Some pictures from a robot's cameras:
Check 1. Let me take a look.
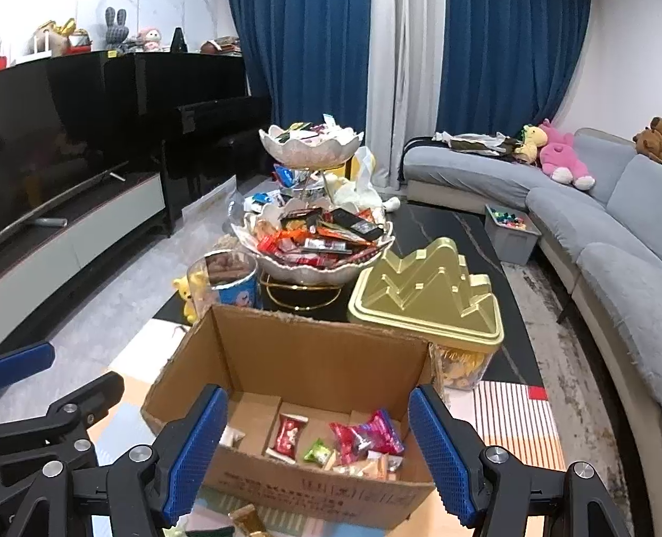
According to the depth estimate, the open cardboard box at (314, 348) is 12.9 in from the camera.
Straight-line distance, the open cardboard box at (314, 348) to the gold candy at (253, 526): 7.9 in.
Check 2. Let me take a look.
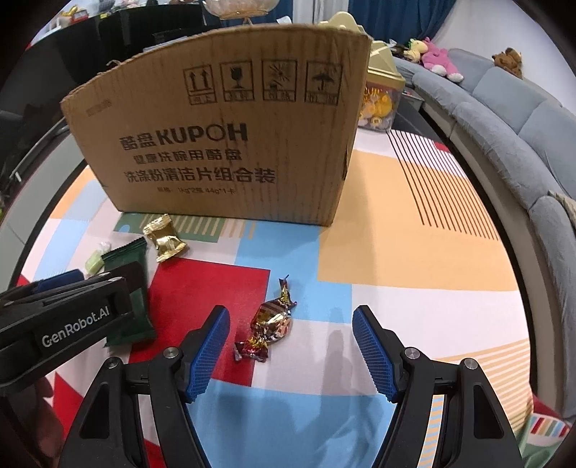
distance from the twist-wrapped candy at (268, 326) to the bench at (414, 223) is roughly 6.7 in
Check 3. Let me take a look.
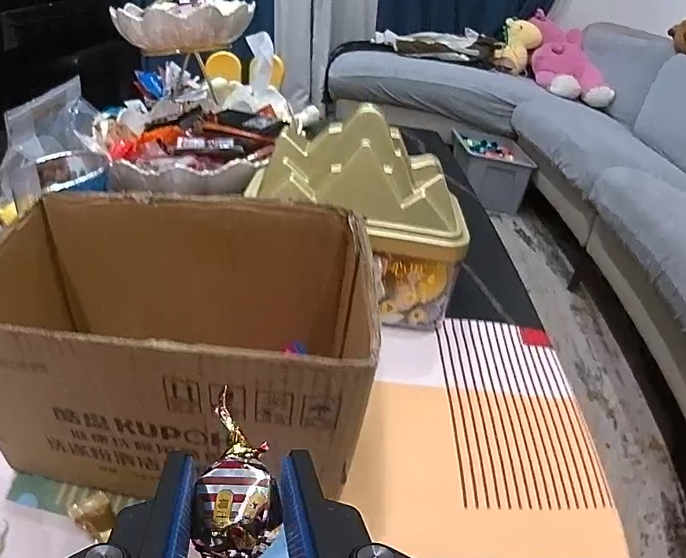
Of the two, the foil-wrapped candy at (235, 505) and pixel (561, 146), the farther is pixel (561, 146).
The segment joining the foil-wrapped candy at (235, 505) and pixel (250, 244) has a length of 9.9 in.
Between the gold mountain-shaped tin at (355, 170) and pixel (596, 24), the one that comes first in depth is the gold mountain-shaped tin at (355, 170).
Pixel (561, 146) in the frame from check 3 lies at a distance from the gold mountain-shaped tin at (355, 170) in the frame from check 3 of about 49.2 in.
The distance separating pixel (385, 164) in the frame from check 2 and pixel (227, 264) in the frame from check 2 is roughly 8.7 in.
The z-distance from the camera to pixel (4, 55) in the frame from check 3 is 51.0 in.
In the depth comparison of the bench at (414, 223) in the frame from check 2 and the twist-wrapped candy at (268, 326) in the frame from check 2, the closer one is the twist-wrapped candy.
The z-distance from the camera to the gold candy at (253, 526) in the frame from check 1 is 9.7 in.
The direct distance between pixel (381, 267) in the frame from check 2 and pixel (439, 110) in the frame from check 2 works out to 55.9 in.
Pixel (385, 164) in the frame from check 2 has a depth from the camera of 9.9 in.
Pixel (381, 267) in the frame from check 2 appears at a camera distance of 6.7 in.
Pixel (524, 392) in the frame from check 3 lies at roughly 16.6 in from the camera.
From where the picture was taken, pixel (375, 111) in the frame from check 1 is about 91.9 in away.
